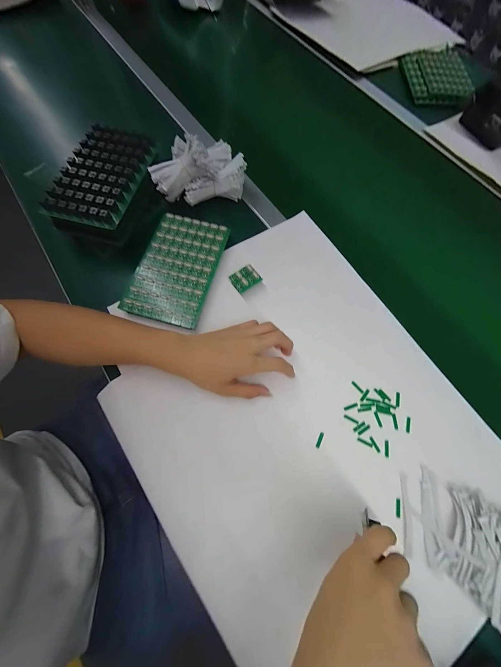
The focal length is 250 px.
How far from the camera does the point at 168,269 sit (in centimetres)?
40.0

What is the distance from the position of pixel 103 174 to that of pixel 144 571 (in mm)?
632

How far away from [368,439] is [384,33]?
1479 mm

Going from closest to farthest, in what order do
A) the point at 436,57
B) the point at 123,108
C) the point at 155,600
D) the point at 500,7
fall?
the point at 155,600
the point at 436,57
the point at 123,108
the point at 500,7

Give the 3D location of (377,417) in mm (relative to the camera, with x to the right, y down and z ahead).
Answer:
(177, 116, 348)

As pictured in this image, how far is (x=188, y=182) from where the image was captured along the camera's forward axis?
16.65 inches

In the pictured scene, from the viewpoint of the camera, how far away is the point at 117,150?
1.306 ft

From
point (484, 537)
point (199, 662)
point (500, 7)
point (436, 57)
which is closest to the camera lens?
point (484, 537)

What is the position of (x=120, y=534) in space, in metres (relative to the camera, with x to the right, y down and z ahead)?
(-0.227, 0.351, 0.437)

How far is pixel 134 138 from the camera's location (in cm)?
41.5

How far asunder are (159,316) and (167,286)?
5.3 cm

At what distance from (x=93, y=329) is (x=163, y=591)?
41.5cm

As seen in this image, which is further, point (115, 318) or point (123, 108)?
point (123, 108)

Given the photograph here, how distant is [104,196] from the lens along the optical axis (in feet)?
1.195

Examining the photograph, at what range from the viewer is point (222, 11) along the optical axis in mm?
699

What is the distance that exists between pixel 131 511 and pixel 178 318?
368 millimetres

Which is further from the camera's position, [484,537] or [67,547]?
[67,547]

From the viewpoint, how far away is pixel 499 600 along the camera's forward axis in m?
0.267

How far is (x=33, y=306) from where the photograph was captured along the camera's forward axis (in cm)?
33.6

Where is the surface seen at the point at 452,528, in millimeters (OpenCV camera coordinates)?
(243, 235, 302)

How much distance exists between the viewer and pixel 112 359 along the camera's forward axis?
33.4 centimetres

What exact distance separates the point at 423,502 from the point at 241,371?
28.0 centimetres

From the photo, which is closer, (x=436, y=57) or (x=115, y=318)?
(x=115, y=318)
